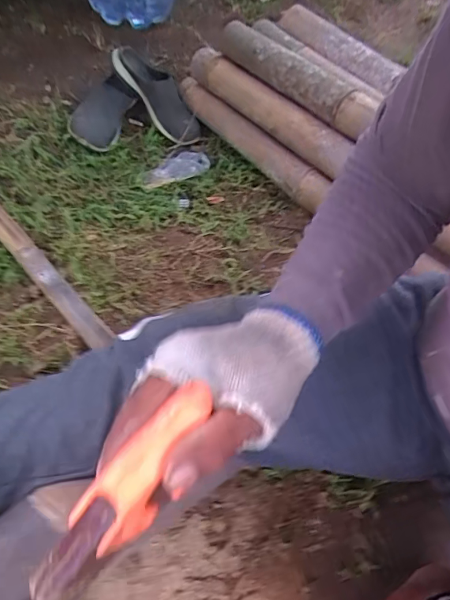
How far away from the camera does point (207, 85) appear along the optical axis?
3.356 ft

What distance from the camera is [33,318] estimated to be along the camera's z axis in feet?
2.099

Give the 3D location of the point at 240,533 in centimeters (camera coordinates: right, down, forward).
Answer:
(1.8, 27.1, 50.5)

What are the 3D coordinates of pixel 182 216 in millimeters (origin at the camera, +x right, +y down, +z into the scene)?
(-85, -164, 858)

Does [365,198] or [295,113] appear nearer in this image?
[365,198]

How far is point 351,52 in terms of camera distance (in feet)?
3.068

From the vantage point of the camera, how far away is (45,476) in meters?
0.415

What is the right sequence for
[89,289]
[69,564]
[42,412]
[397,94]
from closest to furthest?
[69,564], [397,94], [42,412], [89,289]

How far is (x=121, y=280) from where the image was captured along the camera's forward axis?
705 mm

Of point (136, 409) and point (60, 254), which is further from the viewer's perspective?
point (60, 254)

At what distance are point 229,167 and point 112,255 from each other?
0.386 meters

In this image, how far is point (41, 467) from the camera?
0.417 metres

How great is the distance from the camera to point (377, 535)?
0.522 meters

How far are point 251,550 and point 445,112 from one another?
1.547ft

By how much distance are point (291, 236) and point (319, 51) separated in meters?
0.450

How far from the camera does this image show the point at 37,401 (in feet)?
1.444

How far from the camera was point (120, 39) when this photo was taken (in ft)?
3.636

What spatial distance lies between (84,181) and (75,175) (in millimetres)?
29

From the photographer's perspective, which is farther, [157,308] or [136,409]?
[157,308]

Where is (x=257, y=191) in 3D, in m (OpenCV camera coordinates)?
(0.069, -0.232, 0.936)

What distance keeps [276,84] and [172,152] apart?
0.862 ft

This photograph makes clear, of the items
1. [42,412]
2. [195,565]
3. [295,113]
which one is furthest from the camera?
[295,113]

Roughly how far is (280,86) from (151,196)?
0.350 m
